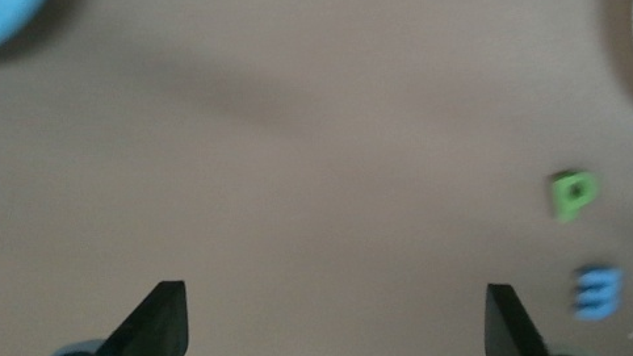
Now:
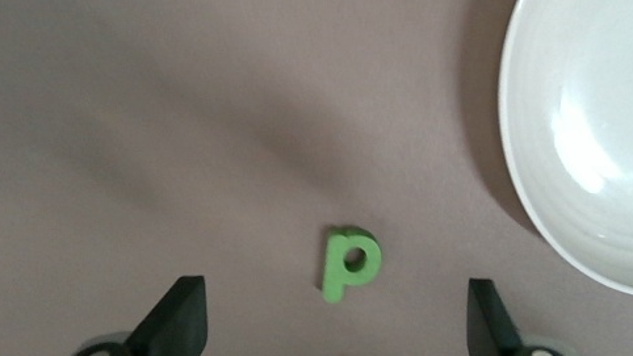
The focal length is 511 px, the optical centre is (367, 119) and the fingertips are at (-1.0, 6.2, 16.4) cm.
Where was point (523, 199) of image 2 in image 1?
out of view
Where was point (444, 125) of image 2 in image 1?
[594, 66]
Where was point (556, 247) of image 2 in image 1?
out of view
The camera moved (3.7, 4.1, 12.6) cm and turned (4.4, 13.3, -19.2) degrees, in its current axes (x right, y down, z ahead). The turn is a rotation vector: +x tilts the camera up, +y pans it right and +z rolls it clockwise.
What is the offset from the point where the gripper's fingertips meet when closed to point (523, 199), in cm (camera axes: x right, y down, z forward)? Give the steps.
Same point in image 1: out of view, so can't triangulate
Estimated depth ≈ 20.6 cm
Right of the camera = (x - centre x) × depth / focal length = (523 - 367) × 20.6 / 511 = 6.3 cm
Down from the camera = (y - centre y) × depth / focal length = (199 - 119) × 20.6 / 511 = 3.2 cm
From the fingertips = (right, down, depth) - fingertips = (6.3, 3.2, 20.6) - (-1.0, 6.2, 16.4) = (7.3, -3.0, 4.2) cm
Between the fingers? no
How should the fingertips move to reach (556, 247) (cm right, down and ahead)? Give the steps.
Same point in image 1: out of view, so can't triangulate
Estimated depth ≈ 21.1 cm
Right of the camera = (x - centre x) × depth / focal length = (556 - 367) × 21.1 / 511 = 7.8 cm
Down from the camera = (y - centre y) × depth / focal length = (247 - 119) × 21.1 / 511 = 5.3 cm
From the fingertips = (right, down, depth) - fingertips = (7.8, 5.3, 21.1) - (-1.0, 6.2, 16.4) = (8.8, -0.9, 4.7) cm
Between the fingers? no
